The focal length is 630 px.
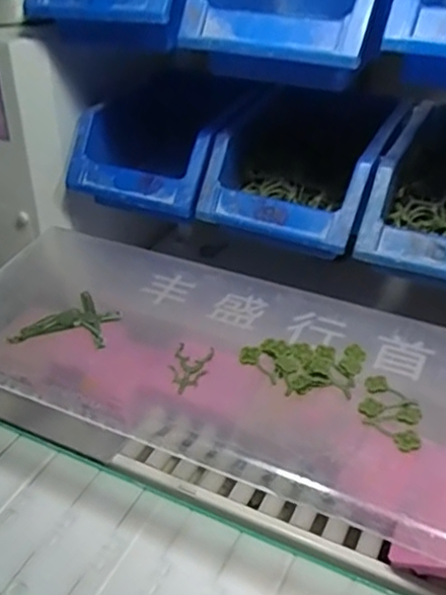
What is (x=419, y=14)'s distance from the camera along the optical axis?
1.256 ft

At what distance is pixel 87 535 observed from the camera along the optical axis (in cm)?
40.5

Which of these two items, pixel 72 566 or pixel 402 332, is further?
pixel 402 332

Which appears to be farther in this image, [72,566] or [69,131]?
[69,131]

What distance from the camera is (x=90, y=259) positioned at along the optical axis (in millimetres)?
552

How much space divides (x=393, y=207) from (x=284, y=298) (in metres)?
0.106

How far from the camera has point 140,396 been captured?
20.15 inches

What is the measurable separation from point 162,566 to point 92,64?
0.406 metres

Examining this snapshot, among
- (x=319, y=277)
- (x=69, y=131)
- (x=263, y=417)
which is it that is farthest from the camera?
(x=319, y=277)

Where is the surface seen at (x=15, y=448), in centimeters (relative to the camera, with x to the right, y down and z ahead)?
(-15.9, 11.6, 46.8)

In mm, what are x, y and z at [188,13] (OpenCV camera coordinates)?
(-23, -187, 438)

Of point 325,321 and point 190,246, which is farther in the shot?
point 190,246

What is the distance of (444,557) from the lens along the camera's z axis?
1.032ft

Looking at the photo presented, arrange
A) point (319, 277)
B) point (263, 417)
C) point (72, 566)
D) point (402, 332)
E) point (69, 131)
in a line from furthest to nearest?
point (319, 277) → point (69, 131) → point (263, 417) → point (402, 332) → point (72, 566)

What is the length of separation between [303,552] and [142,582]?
0.107 metres

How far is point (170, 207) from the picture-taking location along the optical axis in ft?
1.685

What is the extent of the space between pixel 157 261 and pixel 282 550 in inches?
9.22

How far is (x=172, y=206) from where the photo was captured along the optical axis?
0.514 metres

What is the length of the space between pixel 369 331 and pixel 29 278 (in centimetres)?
26.0

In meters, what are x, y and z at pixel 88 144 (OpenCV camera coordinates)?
(-0.117, -0.131, 0.553)

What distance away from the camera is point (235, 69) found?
46.0cm

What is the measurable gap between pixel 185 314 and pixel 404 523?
0.214 meters

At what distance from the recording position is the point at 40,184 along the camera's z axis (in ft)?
1.844
